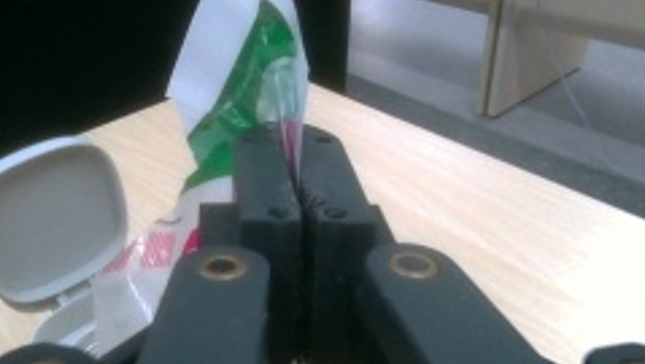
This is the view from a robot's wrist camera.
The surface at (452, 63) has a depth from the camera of 235 centimeters.
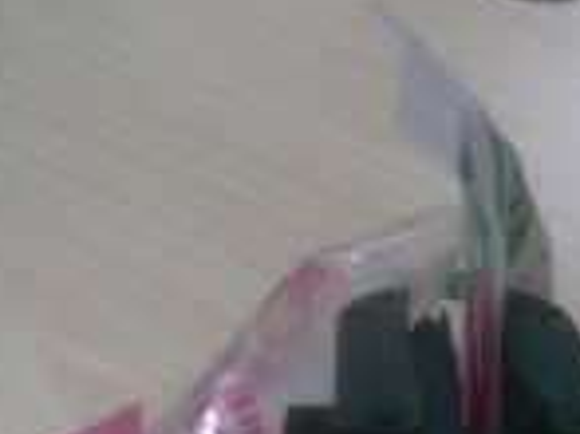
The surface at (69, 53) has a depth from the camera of 33 centimeters.
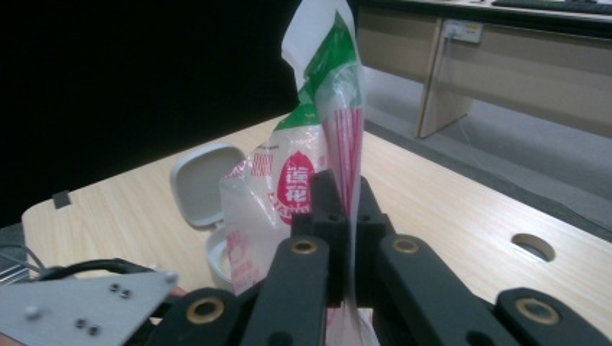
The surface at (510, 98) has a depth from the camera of 151 centimeters.
